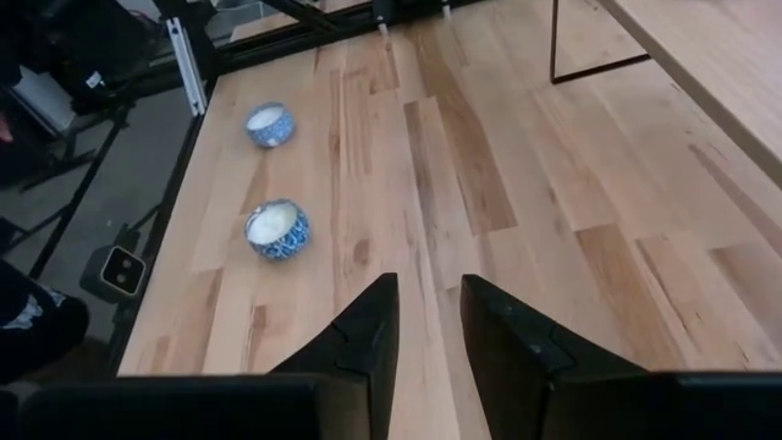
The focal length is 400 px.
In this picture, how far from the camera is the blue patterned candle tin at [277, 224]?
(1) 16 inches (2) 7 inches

(1) 16 inches

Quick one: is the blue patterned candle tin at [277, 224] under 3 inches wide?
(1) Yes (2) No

(1) Yes

